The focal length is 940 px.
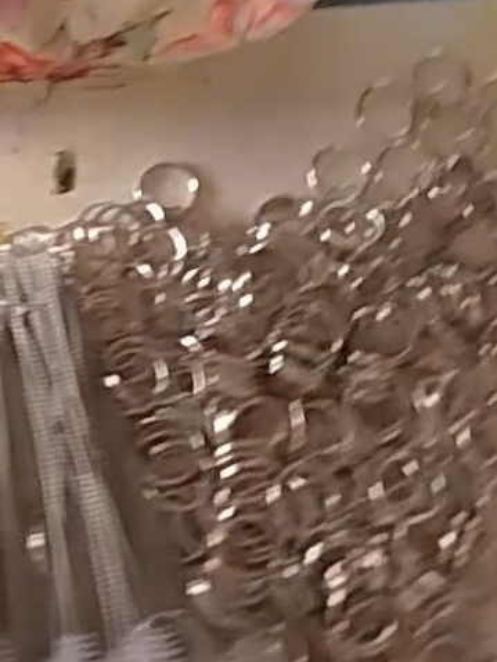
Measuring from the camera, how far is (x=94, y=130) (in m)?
0.381

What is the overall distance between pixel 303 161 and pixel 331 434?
0.111 meters

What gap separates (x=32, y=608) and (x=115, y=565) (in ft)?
0.107

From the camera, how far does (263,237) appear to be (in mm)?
374

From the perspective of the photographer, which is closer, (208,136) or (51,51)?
(51,51)

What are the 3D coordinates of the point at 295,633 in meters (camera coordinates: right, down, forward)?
(0.015, 0.103, 0.349)

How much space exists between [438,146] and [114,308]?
14.9cm

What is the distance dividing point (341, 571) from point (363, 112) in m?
0.181

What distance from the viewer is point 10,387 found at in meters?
0.350

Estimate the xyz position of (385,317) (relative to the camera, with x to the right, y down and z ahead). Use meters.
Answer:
(0.052, -0.006, 0.366)

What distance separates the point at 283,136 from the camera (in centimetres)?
38.9

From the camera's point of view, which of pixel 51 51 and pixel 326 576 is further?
pixel 326 576

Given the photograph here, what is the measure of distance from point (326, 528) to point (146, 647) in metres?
0.075

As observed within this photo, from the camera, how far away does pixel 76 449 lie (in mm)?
343

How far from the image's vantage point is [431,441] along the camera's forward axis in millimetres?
363

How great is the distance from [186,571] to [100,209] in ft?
0.458

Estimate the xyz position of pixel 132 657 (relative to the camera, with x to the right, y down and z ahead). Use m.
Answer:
(-0.040, 0.107, 0.330)

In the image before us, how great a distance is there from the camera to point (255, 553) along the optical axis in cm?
35.6

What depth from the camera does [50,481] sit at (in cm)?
34.3

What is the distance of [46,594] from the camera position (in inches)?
13.38
